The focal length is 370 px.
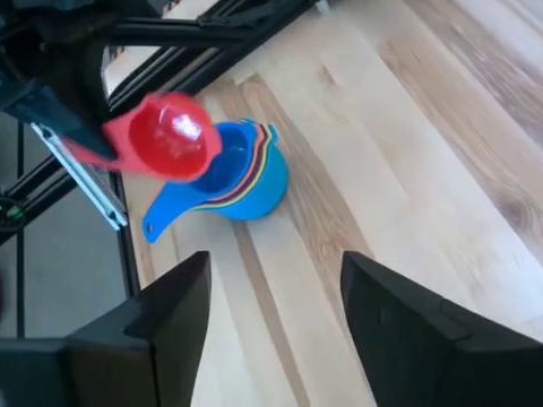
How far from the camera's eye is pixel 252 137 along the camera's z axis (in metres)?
0.29

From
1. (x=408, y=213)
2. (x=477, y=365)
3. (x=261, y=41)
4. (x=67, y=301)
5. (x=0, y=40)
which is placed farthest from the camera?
(x=67, y=301)

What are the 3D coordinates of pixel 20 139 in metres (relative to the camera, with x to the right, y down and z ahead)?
(-1.768, -0.452, 2.455)

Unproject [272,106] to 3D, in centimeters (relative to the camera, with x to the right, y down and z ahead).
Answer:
(0.0, -9.9, 37.7)

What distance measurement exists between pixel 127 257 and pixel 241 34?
277 mm

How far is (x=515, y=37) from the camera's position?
0.29 m

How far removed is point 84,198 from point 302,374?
0.37 m

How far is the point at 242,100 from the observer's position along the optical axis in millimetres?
399

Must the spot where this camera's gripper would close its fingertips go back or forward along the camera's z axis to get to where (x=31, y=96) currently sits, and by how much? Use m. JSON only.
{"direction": "forward", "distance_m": 0.097}

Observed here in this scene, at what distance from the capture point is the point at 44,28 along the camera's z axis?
0.19 metres

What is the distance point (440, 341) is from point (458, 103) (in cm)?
27.6

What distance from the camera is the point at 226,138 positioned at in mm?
311

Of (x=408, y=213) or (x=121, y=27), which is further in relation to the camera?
(x=121, y=27)

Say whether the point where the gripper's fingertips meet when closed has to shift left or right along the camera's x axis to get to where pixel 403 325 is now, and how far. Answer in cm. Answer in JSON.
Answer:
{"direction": "right", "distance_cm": 2.3}

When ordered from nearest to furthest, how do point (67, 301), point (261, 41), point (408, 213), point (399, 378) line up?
point (399, 378)
point (408, 213)
point (261, 41)
point (67, 301)

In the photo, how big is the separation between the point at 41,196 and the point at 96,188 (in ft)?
0.52

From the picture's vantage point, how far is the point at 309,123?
13.78 inches

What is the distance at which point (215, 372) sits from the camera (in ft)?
1.03

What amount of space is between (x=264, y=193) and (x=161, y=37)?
0.20 meters

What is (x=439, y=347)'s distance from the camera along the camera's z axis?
0.06m

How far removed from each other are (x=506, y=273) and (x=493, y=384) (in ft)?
0.75

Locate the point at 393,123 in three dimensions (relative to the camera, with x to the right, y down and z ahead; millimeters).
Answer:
(100, -66, 312)

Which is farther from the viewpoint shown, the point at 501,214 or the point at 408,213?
the point at 408,213

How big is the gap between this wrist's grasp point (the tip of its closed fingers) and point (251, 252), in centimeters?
22.7

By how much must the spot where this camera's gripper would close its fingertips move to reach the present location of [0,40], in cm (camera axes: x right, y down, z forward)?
(-14.4, -10.5, 7.1)

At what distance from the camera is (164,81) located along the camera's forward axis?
456 millimetres

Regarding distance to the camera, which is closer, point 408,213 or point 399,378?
point 399,378
